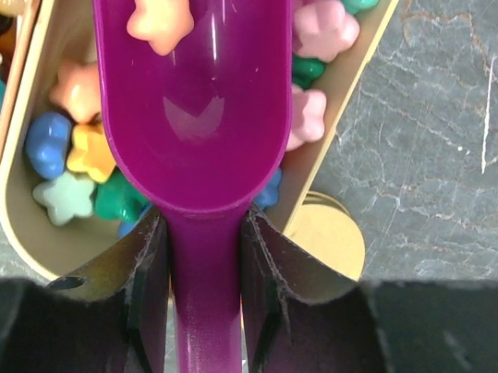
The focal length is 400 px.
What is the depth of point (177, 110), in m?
0.150
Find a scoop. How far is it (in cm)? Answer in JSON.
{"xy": [197, 102], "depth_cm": 15.1}
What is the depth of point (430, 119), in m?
0.207
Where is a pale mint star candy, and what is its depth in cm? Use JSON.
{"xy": [64, 193], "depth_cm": 15.0}
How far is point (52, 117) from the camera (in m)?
0.139
